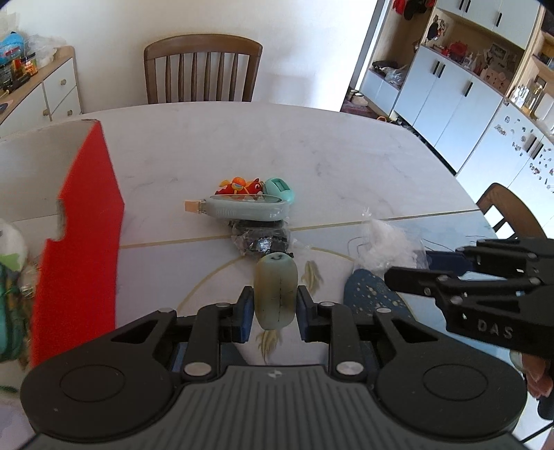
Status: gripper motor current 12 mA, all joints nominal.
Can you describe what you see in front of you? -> Black gripper fingers hold a pale oval object over a light table with a few small items on it, a red-sided box at the left, another black gripper at the right, and a wooden chair and white cabinets behind.
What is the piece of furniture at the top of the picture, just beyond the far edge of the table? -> A wooden chair.
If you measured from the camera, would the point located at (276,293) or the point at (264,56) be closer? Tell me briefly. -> Looks like the point located at (276,293).
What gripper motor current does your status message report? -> The gripper motor current is 12 mA.
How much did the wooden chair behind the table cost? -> I can't tell from the photo.
